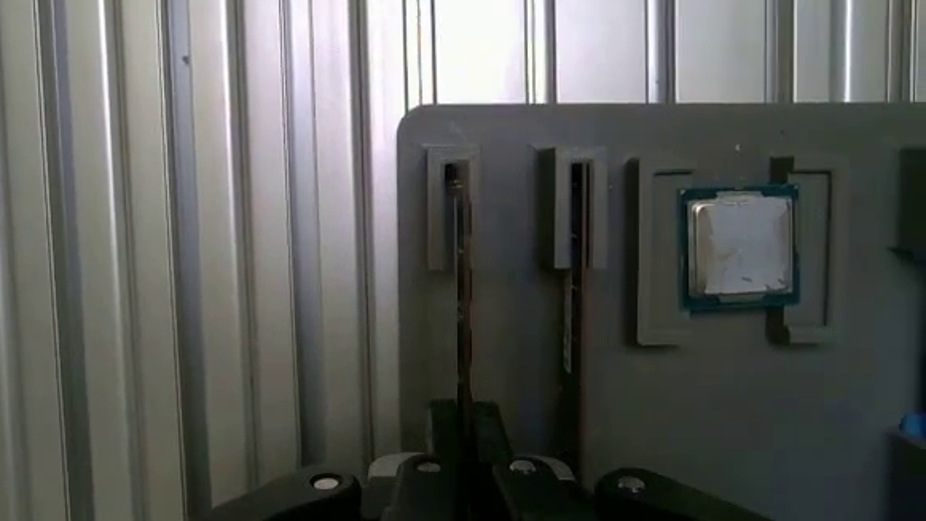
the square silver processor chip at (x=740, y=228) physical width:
3 centimetres
